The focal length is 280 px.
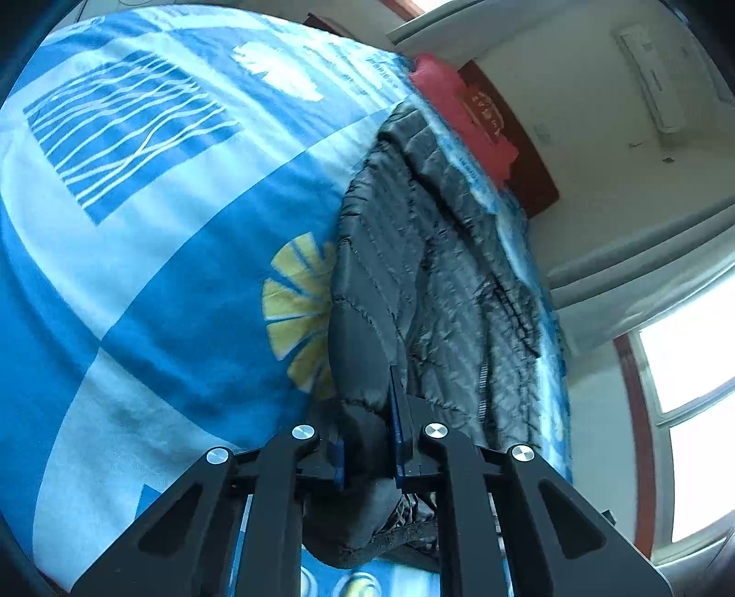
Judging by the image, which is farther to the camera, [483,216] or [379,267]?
[483,216]

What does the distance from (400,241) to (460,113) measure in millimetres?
1328

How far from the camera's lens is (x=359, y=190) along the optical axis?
23.1 centimetres

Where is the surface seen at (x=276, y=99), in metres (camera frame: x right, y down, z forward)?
(-0.093, -0.208, 0.214)

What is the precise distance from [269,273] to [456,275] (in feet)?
0.741

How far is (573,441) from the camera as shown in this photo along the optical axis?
715 mm

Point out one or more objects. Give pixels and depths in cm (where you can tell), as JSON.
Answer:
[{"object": "bright window", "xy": [689, 391]}, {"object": "red pillow", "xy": [464, 115], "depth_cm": 112.8}, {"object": "black quilted jacket", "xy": [437, 257], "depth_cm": 29.3}]

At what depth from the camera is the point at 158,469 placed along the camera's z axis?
7.6cm

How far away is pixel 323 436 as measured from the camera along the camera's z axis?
0.255ft

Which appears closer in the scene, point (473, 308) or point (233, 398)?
point (233, 398)

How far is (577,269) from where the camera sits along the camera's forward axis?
1029mm

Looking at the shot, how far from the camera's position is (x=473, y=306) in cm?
33.4

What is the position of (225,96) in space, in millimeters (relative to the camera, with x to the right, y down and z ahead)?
(-122, -179, 165)

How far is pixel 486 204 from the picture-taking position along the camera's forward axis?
0.808m

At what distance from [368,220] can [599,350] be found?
114.7 centimetres

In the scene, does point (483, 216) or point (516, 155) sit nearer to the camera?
point (483, 216)

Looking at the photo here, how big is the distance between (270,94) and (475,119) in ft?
4.492

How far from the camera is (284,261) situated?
16.7cm
